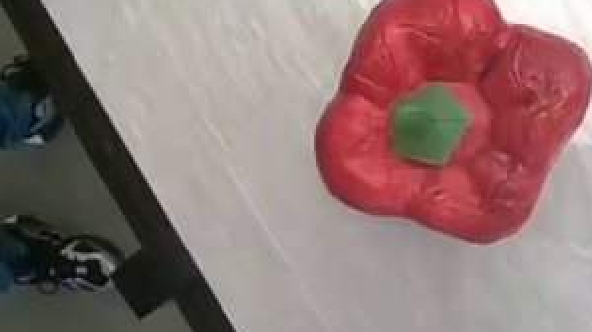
Q: gripper aperture needed for the lumpy red pepper? Answer in a sentence.
A: The span of the lumpy red pepper from edge to edge is 5.9 cm.
